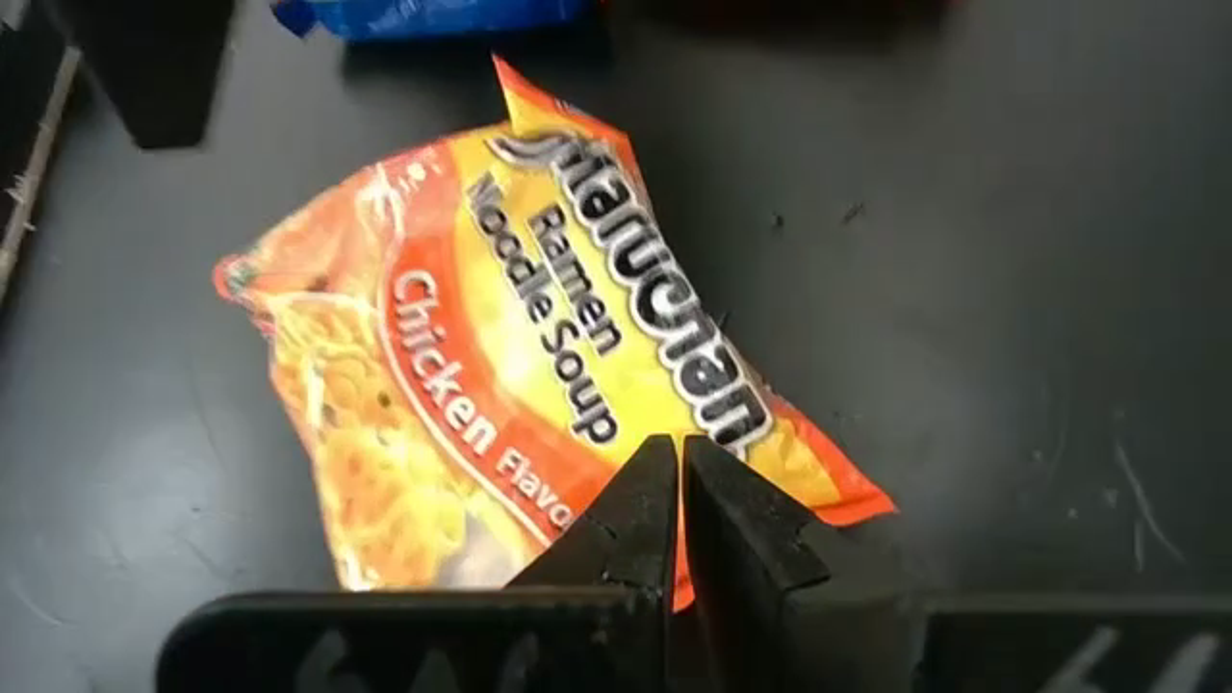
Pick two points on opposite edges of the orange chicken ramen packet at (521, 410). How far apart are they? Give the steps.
Actual span ≈ 9.4 cm
Edges: (331, 550), (691, 286)
Span in the image = sqrt((691 - 331)^2 + (550 - 286)^2) = 446 px
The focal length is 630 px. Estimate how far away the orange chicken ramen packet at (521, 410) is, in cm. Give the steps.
Depth = focal length * actual span / span in the image = 630 * 9.4 / 446 = 13.3 cm
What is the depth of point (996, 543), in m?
0.132
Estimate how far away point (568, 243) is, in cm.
13.3
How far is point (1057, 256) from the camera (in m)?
0.144
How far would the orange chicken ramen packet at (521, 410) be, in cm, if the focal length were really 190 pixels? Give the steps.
Depth = focal length * actual span / span in the image = 190 * 9.4 / 446 = 4.0 cm
